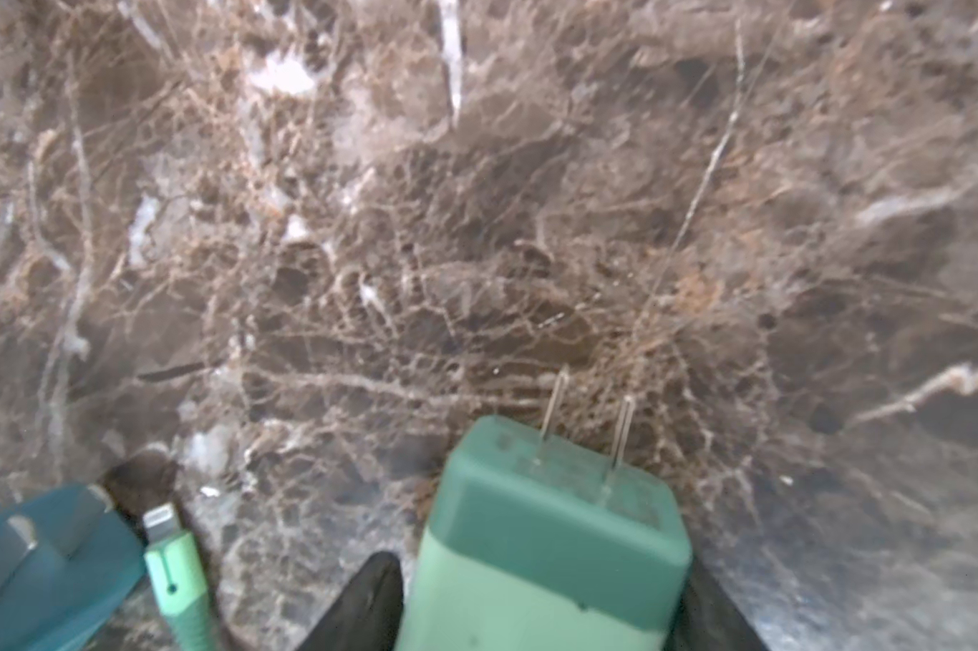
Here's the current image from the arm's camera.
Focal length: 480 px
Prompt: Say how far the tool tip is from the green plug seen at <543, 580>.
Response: roughly 2.4 centimeters

